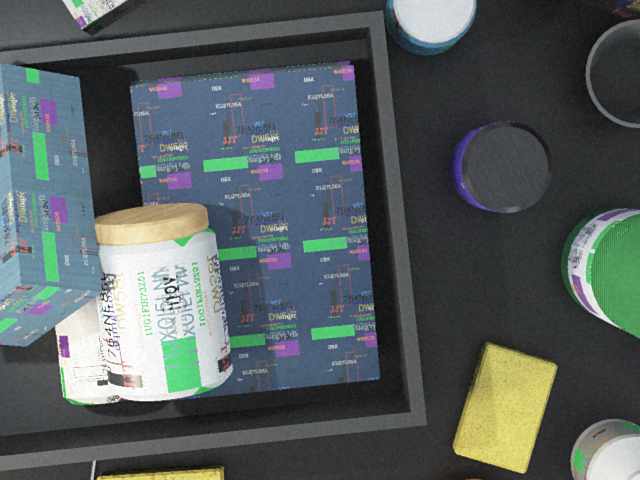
- Say the depth of the box at (43, 204). Reply in plain English.
- It's 1.25 m away.
- depth of the book at (272, 213)
Reply in plain English.
- The camera is 1.33 m from the book at (272, 213).
- Measure the book at (272, 213) to the sponge at (504, 407), straight line. Reply in plain English.
- Estimated: 0.24 m.
- Which is closer: the surface at (7, 285), the surface at (411, 460)? Reply in plain English.
- the surface at (7, 285)
- Next, the distance between the box at (43, 204) and the surface at (7, 285). Reply in plain English.
- Somewhere around 0.06 m.
- What's the camera depth reading for the can at (501, 167)? Reply in plain English.
- 1.30 m, roughly.
- How far off is the sponge at (504, 407) from whoever took this picture? Reply in plain English.
- I'd estimate 1.40 m.
